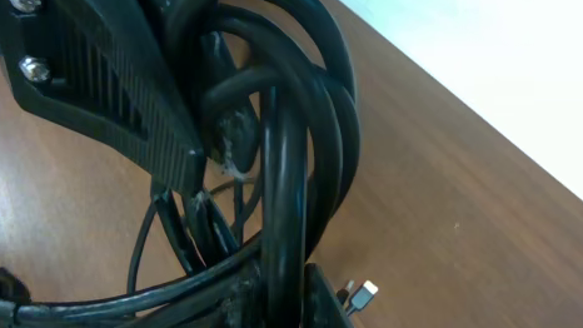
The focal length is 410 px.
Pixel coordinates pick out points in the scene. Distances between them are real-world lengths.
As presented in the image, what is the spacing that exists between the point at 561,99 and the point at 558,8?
12.3cm

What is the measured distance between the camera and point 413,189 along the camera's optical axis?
1.856ft

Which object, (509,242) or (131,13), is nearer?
(131,13)

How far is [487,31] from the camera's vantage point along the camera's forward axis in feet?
1.932

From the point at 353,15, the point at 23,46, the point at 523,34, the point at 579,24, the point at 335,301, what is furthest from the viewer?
the point at 353,15

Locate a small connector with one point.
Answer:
[360,292]

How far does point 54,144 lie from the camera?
1.778 feet

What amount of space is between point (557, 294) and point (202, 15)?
575 mm

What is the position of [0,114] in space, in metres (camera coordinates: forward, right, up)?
(0.560, -0.406, 0.069)

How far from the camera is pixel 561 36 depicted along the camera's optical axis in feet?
1.674

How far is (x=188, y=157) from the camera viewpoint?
0.259 feet

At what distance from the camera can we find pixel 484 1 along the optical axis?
1.875 feet

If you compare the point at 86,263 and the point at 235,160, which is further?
the point at 86,263

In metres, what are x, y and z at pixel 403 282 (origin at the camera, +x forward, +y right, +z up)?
(0.488, 0.133, -0.139)

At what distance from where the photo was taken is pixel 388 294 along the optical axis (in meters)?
0.478

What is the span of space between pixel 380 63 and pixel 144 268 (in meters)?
0.505

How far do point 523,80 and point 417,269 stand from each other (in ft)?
1.046

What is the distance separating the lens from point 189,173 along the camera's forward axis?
81 mm
